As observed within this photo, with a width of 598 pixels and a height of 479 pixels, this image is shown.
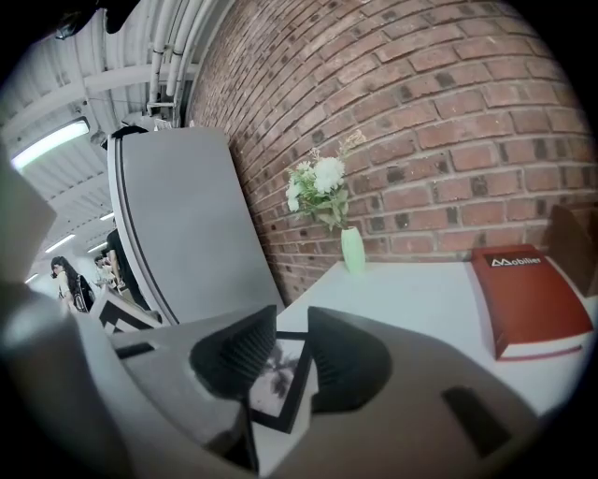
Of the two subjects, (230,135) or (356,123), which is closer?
(356,123)

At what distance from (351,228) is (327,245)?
0.167 meters

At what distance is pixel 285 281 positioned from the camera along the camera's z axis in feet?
2.574

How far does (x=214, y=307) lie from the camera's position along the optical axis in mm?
508

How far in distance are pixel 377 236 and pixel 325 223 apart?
0.548 ft

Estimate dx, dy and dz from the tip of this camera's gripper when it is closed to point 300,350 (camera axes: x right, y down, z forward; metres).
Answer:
(0.019, 0.120, 0.078)

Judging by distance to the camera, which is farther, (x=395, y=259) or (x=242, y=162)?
(x=242, y=162)

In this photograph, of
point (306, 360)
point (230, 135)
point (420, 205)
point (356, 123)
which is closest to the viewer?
point (306, 360)

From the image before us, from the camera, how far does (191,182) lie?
0.478m

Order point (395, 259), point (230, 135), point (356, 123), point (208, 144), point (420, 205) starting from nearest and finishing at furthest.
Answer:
point (420, 205)
point (356, 123)
point (395, 259)
point (208, 144)
point (230, 135)

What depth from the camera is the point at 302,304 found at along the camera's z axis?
0.309m

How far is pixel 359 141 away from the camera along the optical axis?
0.956 feet

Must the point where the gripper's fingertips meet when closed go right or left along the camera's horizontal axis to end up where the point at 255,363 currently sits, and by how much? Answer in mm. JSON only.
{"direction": "left", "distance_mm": 19}

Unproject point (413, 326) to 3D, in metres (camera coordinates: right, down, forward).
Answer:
(0.186, 0.135, 0.156)

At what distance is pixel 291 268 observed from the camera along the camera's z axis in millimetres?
695

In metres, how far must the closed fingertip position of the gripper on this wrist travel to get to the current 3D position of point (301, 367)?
0.136

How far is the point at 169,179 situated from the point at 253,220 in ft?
1.519

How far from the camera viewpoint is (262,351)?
8.7 centimetres

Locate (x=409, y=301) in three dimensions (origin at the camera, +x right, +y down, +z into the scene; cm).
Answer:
(21.4, 11.5, 20.1)

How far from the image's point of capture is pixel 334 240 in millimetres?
460

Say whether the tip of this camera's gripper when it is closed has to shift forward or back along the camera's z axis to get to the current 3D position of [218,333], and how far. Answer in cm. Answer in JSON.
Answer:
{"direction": "back", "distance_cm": 5.0}

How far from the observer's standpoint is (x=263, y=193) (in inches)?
24.97

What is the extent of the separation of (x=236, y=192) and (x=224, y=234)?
0.206 meters

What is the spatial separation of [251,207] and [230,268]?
0.350 meters

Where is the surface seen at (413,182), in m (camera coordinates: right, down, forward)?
(0.269, -0.124, 0.245)

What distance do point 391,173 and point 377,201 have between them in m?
0.077
